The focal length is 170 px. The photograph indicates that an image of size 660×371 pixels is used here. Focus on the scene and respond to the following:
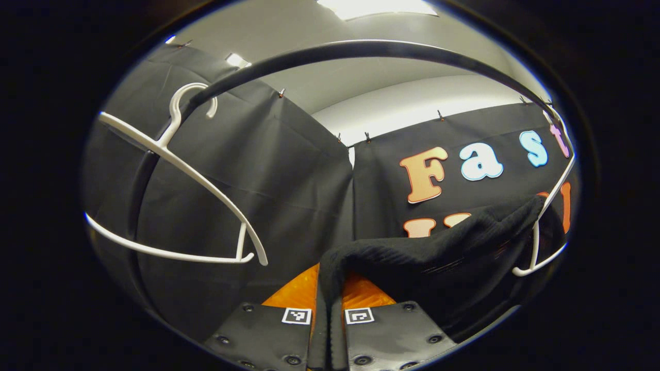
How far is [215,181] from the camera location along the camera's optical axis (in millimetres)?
430

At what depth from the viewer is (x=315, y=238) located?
696 millimetres

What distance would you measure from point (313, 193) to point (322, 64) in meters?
1.672

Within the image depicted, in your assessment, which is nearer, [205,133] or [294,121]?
[205,133]

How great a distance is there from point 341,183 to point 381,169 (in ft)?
0.852

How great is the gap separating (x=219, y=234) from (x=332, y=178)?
0.652m

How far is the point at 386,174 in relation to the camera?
2.912 ft

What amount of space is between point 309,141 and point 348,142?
514 mm

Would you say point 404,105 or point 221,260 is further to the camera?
point 404,105

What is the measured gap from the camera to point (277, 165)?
0.646 m

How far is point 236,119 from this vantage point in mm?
521

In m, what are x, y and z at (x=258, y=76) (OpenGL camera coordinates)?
(-0.059, 0.106, -0.098)

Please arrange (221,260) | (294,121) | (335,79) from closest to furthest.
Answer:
(221,260)
(294,121)
(335,79)

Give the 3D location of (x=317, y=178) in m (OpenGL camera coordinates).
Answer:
(-0.057, 0.055, -0.814)

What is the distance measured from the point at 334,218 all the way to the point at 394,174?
0.425m

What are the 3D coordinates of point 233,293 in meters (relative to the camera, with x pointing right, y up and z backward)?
(-0.317, -0.399, -0.363)

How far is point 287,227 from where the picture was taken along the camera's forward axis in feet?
1.998

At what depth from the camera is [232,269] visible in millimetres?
402

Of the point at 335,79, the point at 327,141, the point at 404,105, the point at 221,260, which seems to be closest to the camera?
the point at 221,260

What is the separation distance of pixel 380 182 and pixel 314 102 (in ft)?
5.617

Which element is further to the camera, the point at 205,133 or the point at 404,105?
the point at 404,105

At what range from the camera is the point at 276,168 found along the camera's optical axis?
2.094 feet

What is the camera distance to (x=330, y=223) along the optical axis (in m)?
0.796
